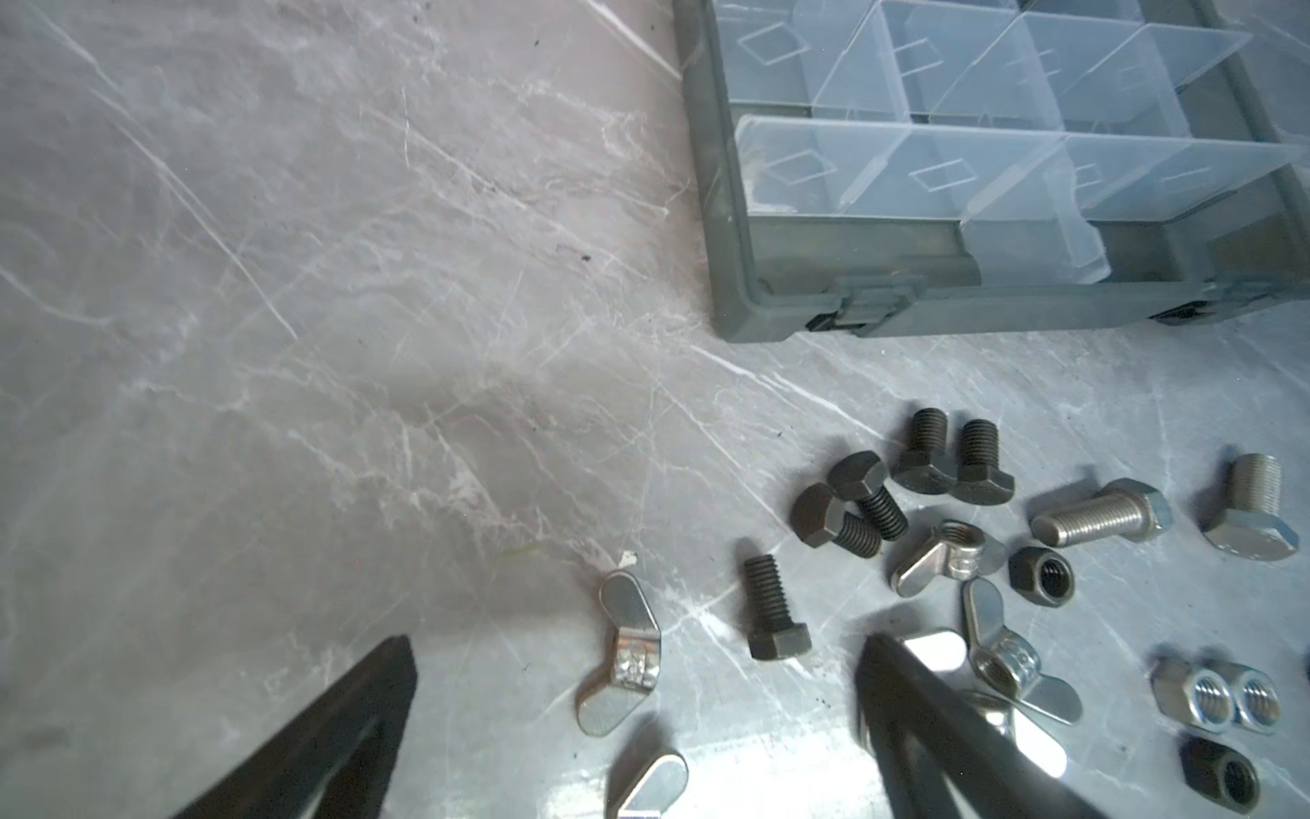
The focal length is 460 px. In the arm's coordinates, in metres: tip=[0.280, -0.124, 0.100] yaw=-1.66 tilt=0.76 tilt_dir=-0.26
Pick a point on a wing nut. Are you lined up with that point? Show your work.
Wing nut: pixel (623, 653)
Where the gripper would land if it went straight down: (597, 609)
Gap right in the image ≈ 0.009 m
Gap up in the image ≈ -0.012 m
Image right, in the arm's axes = (cos(yaw), sin(yaw)) = (cos(-1.66), sin(-1.66)) = (-0.089, -0.996)
Image up, in the arm's axes = (-sin(yaw), cos(yaw)) = (0.996, -0.089)
Move = gap right * image right + gap up * image up = 0.009 * (-0.089, -0.996) + (-0.012) * (0.996, -0.089) = (-0.013, -0.008) m
Goal = tip + move = (0.280, -0.124) + (-0.013, -0.008) = (0.267, -0.132) m
Distance to move = sqrt((-0.013)^2 + (-0.008)^2) = 0.015 m
Lined up (within 0.02 m)? 0.015 < 0.02, so yes
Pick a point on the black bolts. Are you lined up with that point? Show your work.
Black bolts: pixel (773, 610)
Where the gripper would land if it went straight down: (597, 609)
Gap right in the image ≈ 0.066 m
Gap up in the image ≈ 0.000 m
Image right, in the arm's axes = (cos(yaw), sin(yaw)) = (cos(-1.66), sin(-1.66)) = (-0.089, -0.996)
Image up, in the arm's axes = (-sin(yaw), cos(yaw)) = (0.996, -0.089)
Move = gap right * image right + gap up * image up = 0.066 * (-0.089, -0.996) + 0.000 * (0.996, -0.089) = (-0.006, -0.066) m
Goal = tip + move = (0.280, -0.124) + (-0.006, -0.066) = (0.274, -0.190) m
Distance to move = sqrt((-0.006)^2 + (-0.066)^2) = 0.066 m
Lined up (within 0.02 m)? 0.066 >= 0.02, so no
